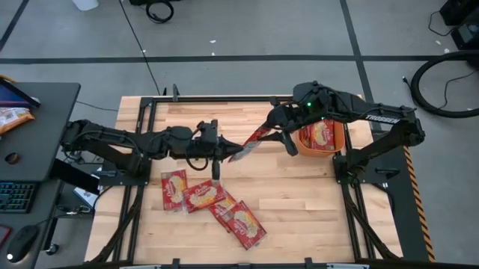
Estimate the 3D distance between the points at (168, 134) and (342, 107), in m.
0.445
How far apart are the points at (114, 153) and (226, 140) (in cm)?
41.8
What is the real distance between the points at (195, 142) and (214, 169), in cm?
10.3
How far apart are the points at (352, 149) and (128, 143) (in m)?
0.778
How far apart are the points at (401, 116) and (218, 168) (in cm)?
50.2
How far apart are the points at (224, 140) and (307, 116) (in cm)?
24.4
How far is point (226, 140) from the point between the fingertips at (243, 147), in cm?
5.6
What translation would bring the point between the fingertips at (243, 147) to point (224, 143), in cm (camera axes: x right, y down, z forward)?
-5.6, -1.2, -1.4
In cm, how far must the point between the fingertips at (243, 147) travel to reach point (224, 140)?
6.4
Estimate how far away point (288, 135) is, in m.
0.672
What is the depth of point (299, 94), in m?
0.587
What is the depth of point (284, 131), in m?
0.669
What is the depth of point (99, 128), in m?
0.657
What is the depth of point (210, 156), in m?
0.691
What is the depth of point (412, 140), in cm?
66.3
